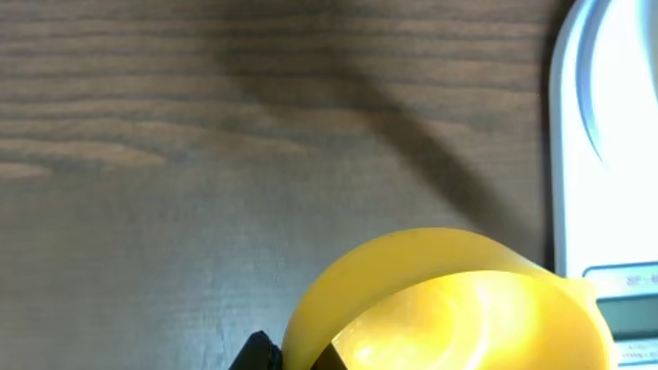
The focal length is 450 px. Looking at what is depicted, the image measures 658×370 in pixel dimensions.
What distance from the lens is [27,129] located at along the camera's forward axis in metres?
0.220

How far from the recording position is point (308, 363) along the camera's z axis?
0.077 m

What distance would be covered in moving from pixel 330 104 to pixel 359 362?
15.2cm

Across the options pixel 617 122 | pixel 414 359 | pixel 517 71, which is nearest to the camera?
pixel 414 359

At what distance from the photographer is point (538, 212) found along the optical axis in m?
0.248

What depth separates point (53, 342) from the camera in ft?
0.729

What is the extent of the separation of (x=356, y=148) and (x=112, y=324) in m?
0.158

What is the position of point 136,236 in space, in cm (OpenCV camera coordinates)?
(-10.0, 2.7, 22.6)

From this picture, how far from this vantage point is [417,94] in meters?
0.240

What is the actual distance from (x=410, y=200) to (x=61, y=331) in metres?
0.197

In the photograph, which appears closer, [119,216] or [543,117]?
[119,216]

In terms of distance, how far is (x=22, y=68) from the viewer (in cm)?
21.9

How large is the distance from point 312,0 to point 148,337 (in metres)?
0.195

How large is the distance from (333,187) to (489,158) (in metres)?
0.084

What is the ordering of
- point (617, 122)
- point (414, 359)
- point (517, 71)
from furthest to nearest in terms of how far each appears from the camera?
point (517, 71), point (617, 122), point (414, 359)

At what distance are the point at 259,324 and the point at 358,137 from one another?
111mm

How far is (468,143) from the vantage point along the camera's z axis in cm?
24.3

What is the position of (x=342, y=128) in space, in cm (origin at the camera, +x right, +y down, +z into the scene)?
(0.7, -2.9, 23.6)

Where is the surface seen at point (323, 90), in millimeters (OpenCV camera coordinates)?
(-3, -48, 235)

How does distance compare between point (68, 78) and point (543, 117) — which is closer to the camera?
point (68, 78)

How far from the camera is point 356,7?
0.774 ft

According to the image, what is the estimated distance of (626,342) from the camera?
237mm
